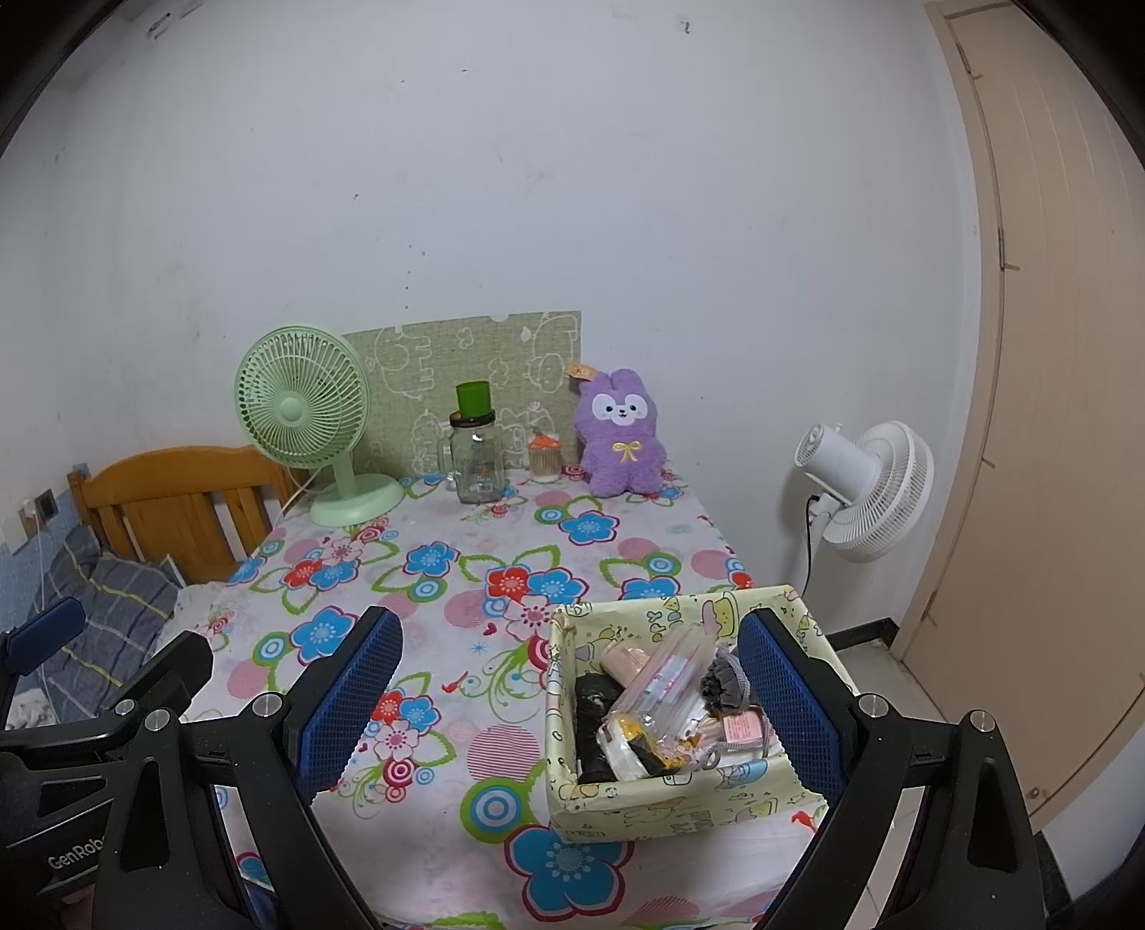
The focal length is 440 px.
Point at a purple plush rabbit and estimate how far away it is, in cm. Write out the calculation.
Location: (623, 435)
Endpoints: (581, 440), (655, 428)
Apparent span = √((655 − 581)² + (440 − 428)²) = 75 px
Physical span ≈ 12.3 cm
Depth = focal length × physical span ÷ apparent span = 440 × 12.3 ÷ 75 = 72.2 cm
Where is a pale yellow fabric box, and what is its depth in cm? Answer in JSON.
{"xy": [665, 802], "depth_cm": 18.9}
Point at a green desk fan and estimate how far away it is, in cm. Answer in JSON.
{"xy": [307, 415], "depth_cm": 51.8}
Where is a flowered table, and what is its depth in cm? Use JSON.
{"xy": [458, 566], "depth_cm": 53.6}
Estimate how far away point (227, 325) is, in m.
0.633
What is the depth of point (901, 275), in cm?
69.0
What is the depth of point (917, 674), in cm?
99.7
